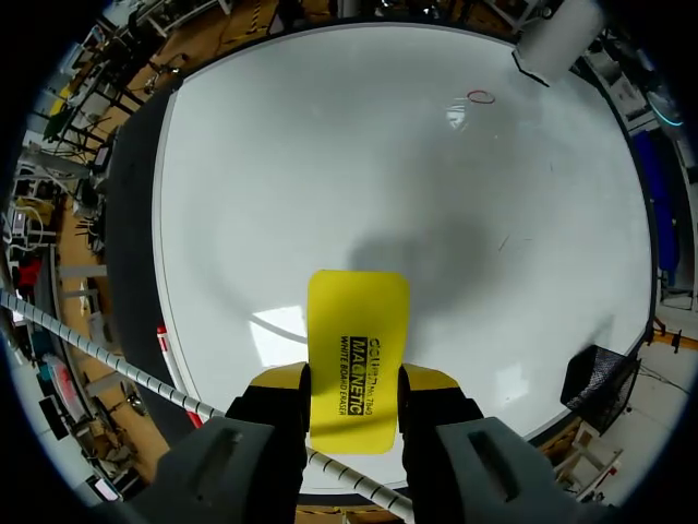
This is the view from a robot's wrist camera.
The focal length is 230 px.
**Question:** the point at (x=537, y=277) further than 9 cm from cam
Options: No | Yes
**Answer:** Yes

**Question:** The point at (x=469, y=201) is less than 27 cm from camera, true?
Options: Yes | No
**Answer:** Yes

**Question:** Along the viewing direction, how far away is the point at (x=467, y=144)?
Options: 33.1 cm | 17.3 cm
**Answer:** 17.3 cm

